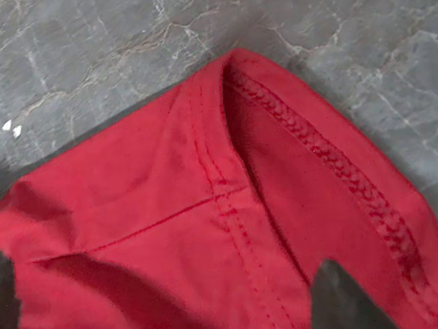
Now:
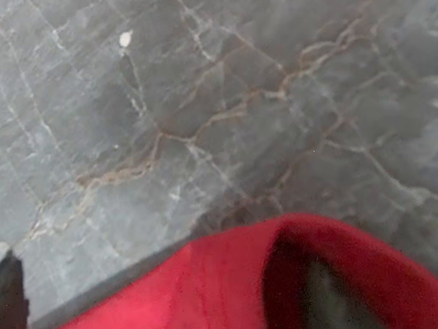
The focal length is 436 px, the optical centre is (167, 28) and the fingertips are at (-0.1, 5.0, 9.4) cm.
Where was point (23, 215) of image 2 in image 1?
[78, 73]
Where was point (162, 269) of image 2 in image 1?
[164, 97]
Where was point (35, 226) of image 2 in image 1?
[86, 79]
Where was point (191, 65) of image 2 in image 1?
out of view
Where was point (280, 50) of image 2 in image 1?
out of view
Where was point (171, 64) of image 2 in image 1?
out of view
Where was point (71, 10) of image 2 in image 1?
out of view
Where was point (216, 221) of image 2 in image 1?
[196, 69]
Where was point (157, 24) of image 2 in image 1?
out of view
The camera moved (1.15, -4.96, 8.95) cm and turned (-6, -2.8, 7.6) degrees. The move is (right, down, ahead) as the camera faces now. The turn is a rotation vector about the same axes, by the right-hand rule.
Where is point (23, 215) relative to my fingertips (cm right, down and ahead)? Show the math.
In image 1: (78, 73)
Lens distortion: small
Corrected for the turn = (78, 73) rotated by (6, 2.8, -7.6) degrees = (104, 37)
Parallax in y = 37 - 215 = -178 px
Pixels from centre = 37 - 28 = 9 px
Depth = (focal length * move down - pixels from centre * move ahead) / parallax = (436 * (-4.96) - 9 * 8.95) / (-178) = (-2162.56 - 80.55) / (-178) = -2243.11 / (-178) = 12.6 cm
Right of the camera ~ -4.2 cm
Down from the camera ~ 5.1 cm
From the fingertips = (right, down, depth) - fingertips = (-4.2, 5.1, 12.6) - (-0.1, 5.0, 9.4) = (-4.1, 0.1, 3.2) cm
Would the fingertips close on that exact spot? no
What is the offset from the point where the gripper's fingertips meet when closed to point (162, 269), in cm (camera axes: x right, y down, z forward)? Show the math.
In image 1: (164, 97)
Lens distortion: small
Corrected for the turn = (164, 97) rotated by (6, 2.8, -7.6) degrees = (191, 49)
Parallax in y = 49 - 269 = -220 px
Pixels from centre = 49 - 28 = 21 px
Depth = (focal length * move down - pixels from centre * move ahead) / parallax = (436 * (-4.96) - 21 * 8.95) / (-220) = (-2162.56 - 187.95) / (-220) = -2350.51 / (-220) = 10.7 cm
Right of the camera ~ -0.1 cm
Down from the camera ~ 5.5 cm
From the fingertips = (right, down, depth) - fingertips = (-0.1, 5.5, 10.7) - (-0.1, 5.0, 9.4) = (0.0, 0.5, 1.3) cm
Would the fingertips close on that exact spot? maybe
